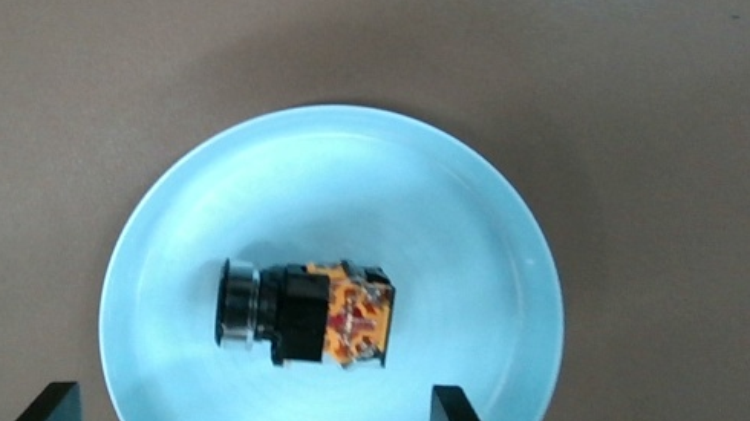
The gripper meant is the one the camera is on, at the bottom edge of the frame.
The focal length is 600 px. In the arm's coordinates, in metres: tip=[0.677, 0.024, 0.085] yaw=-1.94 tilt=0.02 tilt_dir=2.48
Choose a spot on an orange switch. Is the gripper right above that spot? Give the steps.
Orange switch: pixel (309, 314)
Spot straight below the gripper: (266, 338)
Gap right in the picture ≈ 0.017 m
Gap up in the picture ≈ 0.010 m
Picture right, in the arm's axes = (cos(yaw), sin(yaw)) = (cos(-1.94), sin(-1.94)) = (-0.361, -0.933)
Picture up, in the arm's axes = (-sin(yaw), cos(yaw)) = (0.933, -0.361)
Move = gap right × picture right + gap up × picture up = 0.017 × (-0.361, -0.933) + 0.010 × (0.933, -0.361) = (0.003, -0.019) m
Target = tip + move = (0.677, 0.024) + (0.003, -0.019) = (0.680, 0.005) m
Length of the move = √(0.003² + (-0.019)²) = 0.019 m
Lined up (within 0.02 m)? 0.019 < 0.02, so yes
